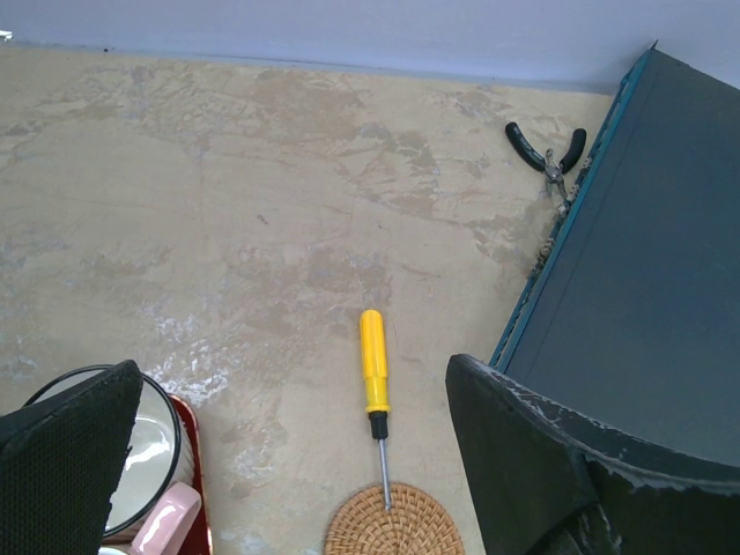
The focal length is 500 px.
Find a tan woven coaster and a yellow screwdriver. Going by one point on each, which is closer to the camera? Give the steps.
Tan woven coaster: pixel (412, 531), depth ≈ 34.1 cm
Yellow screwdriver: pixel (371, 320), depth ≈ 39.2 cm
Comparison: 34.1 < 39.2
Closer to the camera: tan woven coaster
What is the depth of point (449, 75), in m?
0.55
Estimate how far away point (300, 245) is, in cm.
43.2
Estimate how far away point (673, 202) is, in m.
0.44
